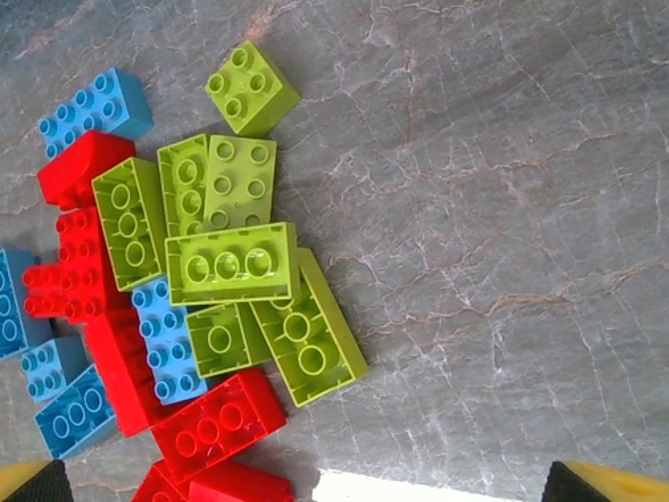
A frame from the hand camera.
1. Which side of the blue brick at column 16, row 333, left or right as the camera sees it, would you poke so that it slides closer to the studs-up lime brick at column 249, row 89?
left
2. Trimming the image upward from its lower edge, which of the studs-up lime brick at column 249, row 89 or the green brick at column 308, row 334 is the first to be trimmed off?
the green brick
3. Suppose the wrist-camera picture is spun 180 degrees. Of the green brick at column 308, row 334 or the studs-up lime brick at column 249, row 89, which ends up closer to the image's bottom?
the studs-up lime brick
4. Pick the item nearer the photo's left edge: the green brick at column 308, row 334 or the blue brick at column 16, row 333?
the blue brick
